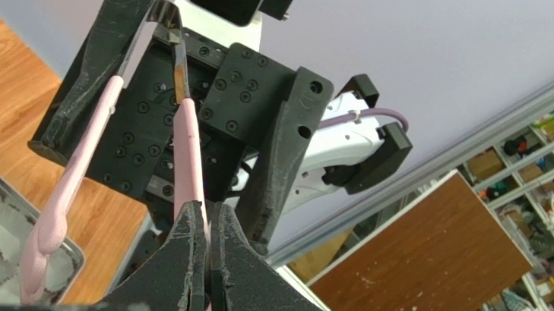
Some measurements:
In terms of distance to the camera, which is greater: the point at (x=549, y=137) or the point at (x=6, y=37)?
the point at (x=549, y=137)
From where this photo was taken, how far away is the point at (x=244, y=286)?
3.2 inches
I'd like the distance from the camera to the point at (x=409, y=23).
31.9 inches
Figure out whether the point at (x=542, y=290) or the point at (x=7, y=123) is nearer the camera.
the point at (x=7, y=123)
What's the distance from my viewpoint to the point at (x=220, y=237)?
4.3 inches
